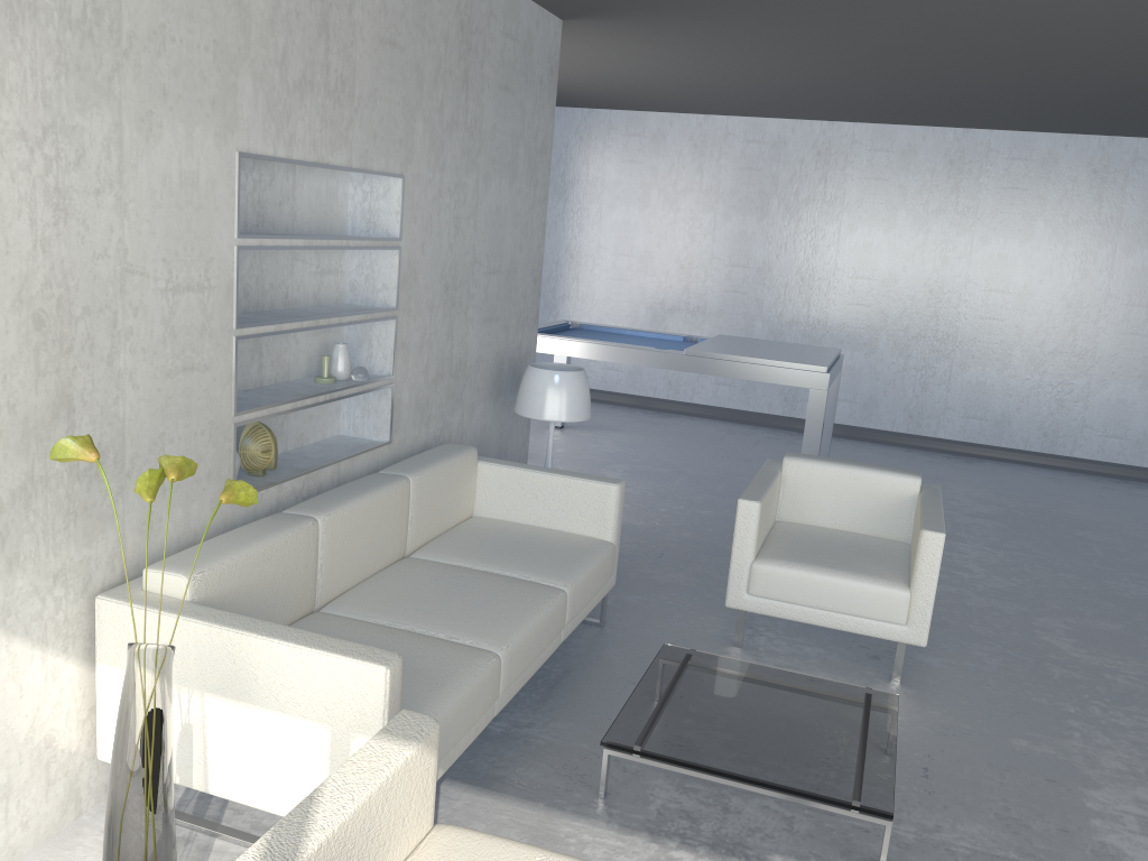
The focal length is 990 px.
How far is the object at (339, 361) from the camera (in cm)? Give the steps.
Endpoints: (340, 342), (340, 380)
Real size ≈ 13.7 cm
Apparent size = 380 - 342 = 38 px
Depth = focal length * real size / apparent size = 990 * 13.7 / 38 = 356.9 cm
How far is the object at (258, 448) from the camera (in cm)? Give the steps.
Endpoints: (258, 421), (258, 476)
Real size ≈ 17.3 cm
Apparent size = 476 - 421 = 55 px
Depth = focal length * real size / apparent size = 990 * 17.3 / 55 = 311.4 cm
